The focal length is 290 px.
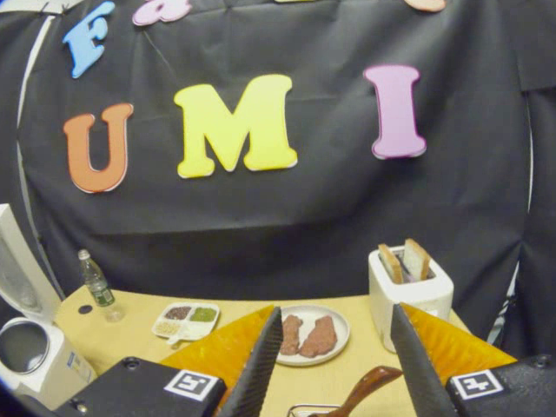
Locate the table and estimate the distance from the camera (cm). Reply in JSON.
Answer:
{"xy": [121, 317], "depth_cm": 61.5}

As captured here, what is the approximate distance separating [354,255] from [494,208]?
0.479 meters

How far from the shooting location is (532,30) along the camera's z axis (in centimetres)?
39.9

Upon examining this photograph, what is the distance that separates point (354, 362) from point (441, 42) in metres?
0.987

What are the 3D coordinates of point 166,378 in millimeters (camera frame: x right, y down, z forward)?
(-42, 64, 72)

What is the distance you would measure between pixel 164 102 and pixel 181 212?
37.5cm

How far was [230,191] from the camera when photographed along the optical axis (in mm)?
779

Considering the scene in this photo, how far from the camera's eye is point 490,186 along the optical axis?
662 millimetres

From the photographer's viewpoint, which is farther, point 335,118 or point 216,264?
point 216,264

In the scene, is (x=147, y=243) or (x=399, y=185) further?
(x=147, y=243)

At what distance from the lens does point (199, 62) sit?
0.711 metres

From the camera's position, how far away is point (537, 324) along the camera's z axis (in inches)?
21.09

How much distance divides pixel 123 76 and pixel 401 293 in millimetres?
1006

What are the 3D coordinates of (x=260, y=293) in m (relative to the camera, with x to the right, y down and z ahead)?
(-0.063, 0.293, 0.825)

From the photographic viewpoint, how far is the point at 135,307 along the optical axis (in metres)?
0.679

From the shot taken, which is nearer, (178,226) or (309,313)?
(309,313)

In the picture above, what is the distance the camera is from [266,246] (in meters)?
0.789

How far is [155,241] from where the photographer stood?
0.814 metres
